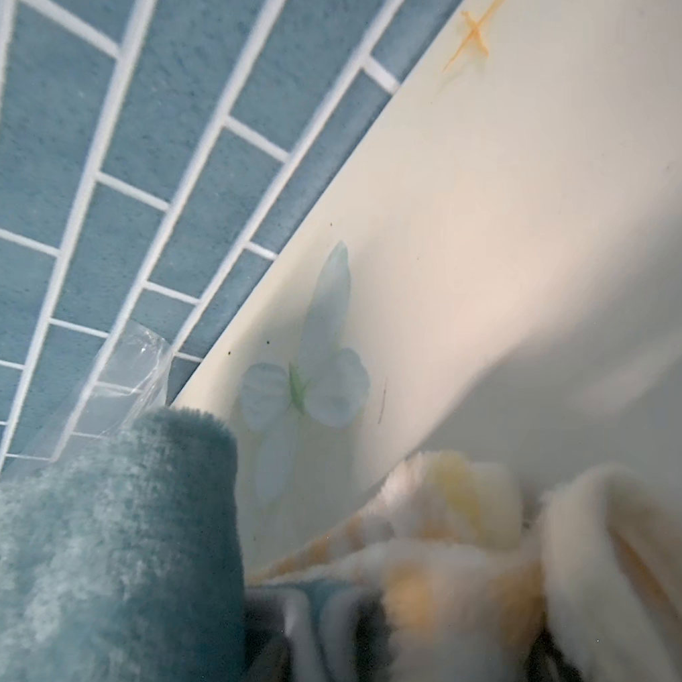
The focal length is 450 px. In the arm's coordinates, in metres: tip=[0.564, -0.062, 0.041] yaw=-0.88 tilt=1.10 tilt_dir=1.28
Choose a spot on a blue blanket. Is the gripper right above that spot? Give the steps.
Blue blanket: pixel (95, 571)
Spot straight below the gripper: (396, 650)
Error right in the image ≈ -0.053 m
Error up in the image ≈ 0.014 m
Image right, in the arm's axes = (cos(yaw), sin(yaw)) = (cos(-0.88), sin(-0.88)) = (0.637, -0.771)
Image up, in the arm's axes = (-sin(yaw), cos(yaw)) = (0.771, 0.637)
Move = error right × image right + error up × image up = -0.053 × (0.637, -0.771) + 0.014 × (0.771, 0.637) = (-0.023, 0.050) m
Goal = tip + move = (0.564, -0.062) + (-0.023, 0.050) = (0.541, -0.012) m
Length of the move = √((-0.023)² + 0.050²) = 0.055 m
Lined up (within 0.02 m)? 0.055 ≥ 0.02, so no
